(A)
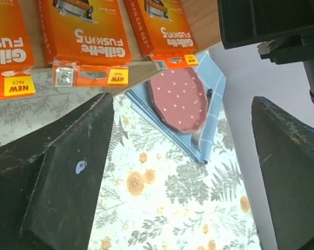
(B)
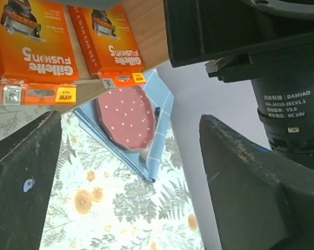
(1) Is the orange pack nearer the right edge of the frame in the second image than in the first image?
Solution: no
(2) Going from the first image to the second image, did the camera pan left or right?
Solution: right
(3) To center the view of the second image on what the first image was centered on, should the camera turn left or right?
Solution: left
